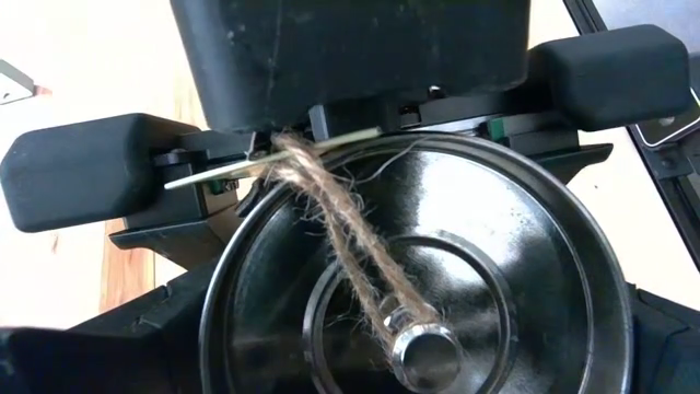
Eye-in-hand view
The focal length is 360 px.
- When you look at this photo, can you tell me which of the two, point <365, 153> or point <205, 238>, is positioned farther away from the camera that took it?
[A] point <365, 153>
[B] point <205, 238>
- B
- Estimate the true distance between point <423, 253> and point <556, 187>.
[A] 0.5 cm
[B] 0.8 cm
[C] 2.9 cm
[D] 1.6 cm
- C
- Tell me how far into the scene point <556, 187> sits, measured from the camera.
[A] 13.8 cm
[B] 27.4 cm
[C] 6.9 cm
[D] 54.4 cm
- C
